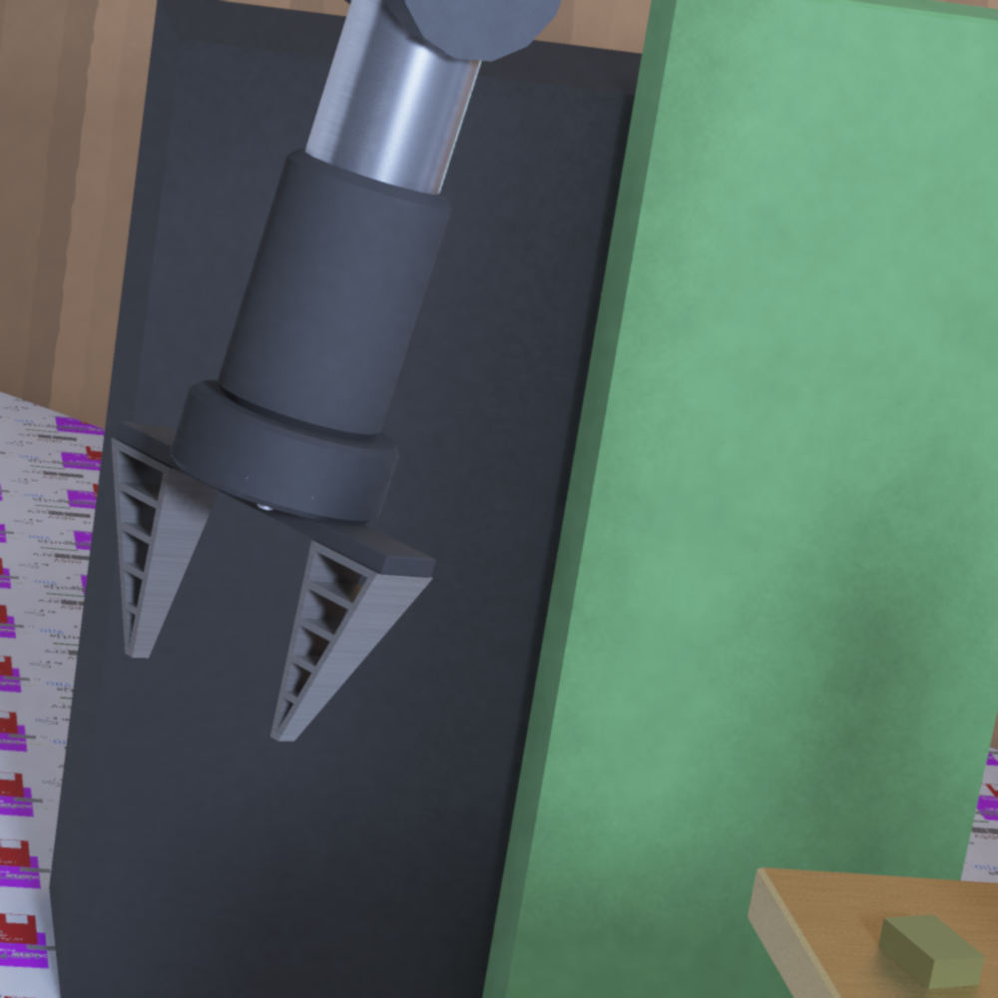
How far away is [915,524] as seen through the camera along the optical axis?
2.77m

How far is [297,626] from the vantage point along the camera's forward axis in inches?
36.68

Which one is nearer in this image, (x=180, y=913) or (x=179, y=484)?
(x=179, y=484)

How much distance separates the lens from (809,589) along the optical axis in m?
2.77

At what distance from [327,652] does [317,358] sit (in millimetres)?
88

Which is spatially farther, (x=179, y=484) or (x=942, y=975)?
(x=942, y=975)

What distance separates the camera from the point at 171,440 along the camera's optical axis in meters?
0.98

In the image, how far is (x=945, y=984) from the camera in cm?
136.2

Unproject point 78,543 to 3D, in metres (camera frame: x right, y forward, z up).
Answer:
(-0.566, 4.168, -0.060)

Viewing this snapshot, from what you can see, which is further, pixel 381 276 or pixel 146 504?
pixel 146 504

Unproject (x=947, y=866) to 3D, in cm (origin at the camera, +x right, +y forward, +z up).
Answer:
(41.9, 289.3, -34.4)

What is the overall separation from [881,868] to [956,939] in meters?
1.52

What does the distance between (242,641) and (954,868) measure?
69.8 cm

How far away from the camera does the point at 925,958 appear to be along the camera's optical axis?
1.36 metres

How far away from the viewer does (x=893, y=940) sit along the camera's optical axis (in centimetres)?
138.3

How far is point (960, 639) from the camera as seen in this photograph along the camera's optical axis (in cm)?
281.9

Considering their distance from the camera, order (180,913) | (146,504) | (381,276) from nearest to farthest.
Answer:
1. (381,276)
2. (146,504)
3. (180,913)

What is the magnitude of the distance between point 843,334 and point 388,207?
1.82 metres

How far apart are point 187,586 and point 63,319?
1955 mm

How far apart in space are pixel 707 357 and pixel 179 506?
68.50 inches

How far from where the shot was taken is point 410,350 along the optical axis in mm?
2769

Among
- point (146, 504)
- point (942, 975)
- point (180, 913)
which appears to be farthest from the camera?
point (180, 913)

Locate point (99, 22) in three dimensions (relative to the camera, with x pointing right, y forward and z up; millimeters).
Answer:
(-588, 4553, 701)
